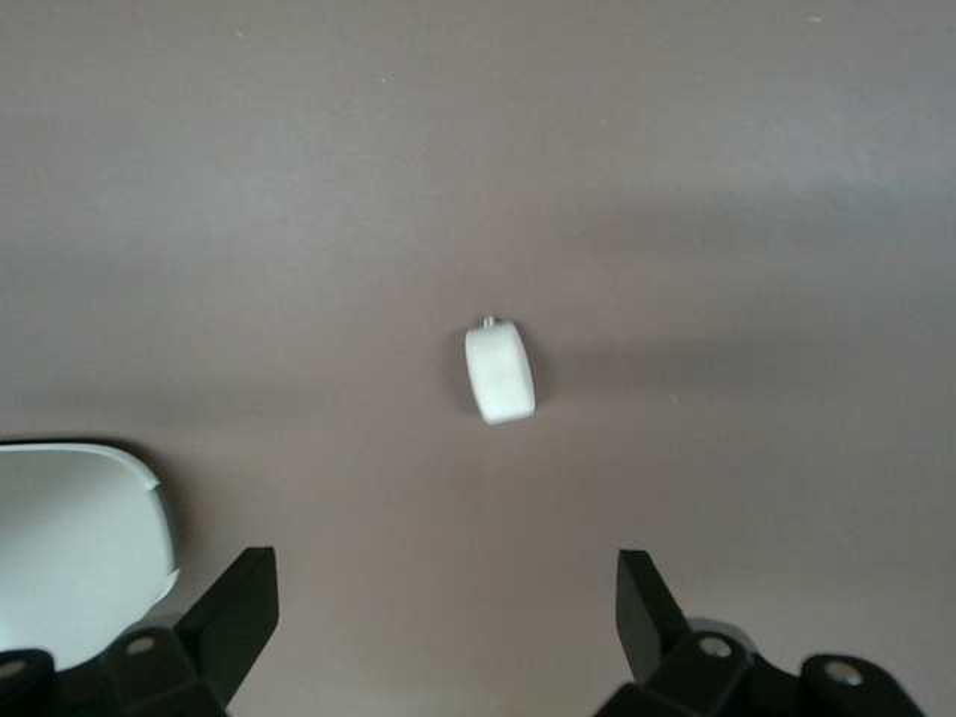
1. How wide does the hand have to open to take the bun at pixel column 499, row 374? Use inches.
1.6 inches
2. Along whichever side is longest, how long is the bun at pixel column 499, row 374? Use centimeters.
7.0 centimeters
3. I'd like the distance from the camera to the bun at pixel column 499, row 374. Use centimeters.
36.0 centimeters
